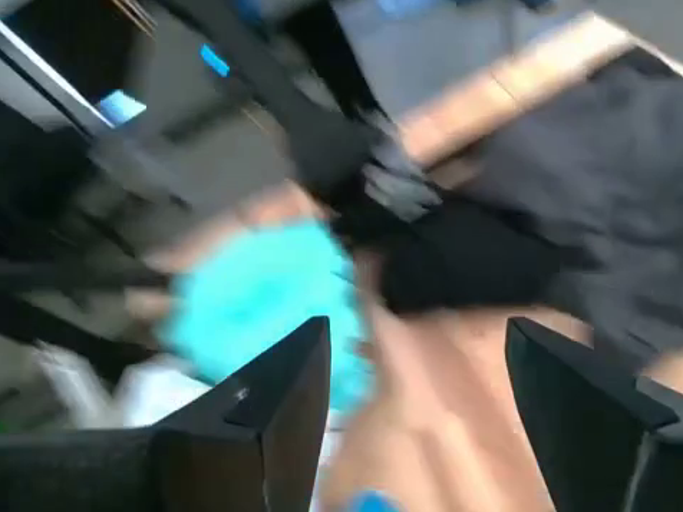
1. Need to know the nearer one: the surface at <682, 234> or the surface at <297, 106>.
The surface at <682, 234>
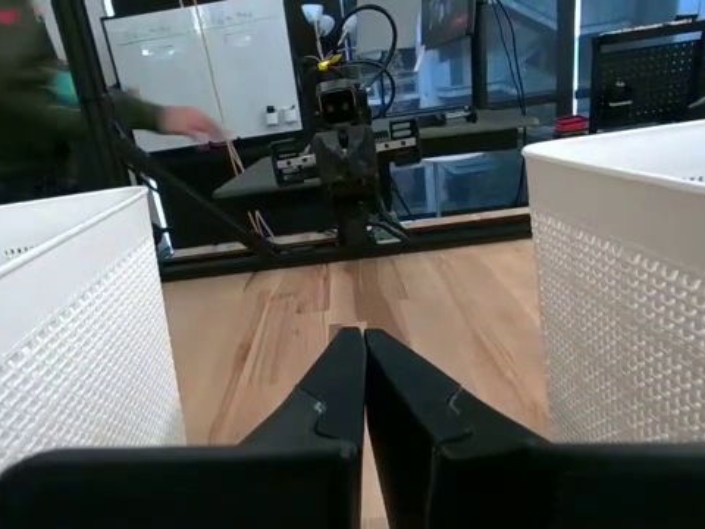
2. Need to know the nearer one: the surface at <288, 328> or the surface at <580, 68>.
The surface at <288, 328>
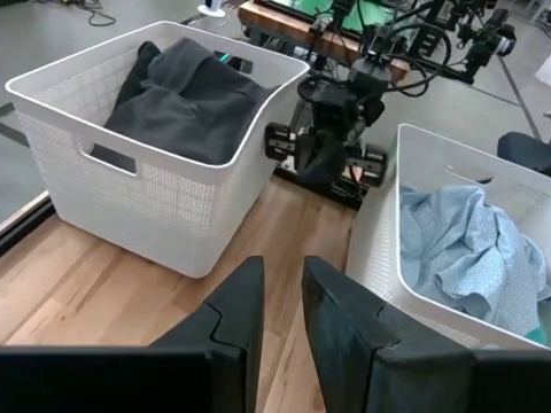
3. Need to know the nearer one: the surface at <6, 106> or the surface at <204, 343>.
The surface at <204, 343>
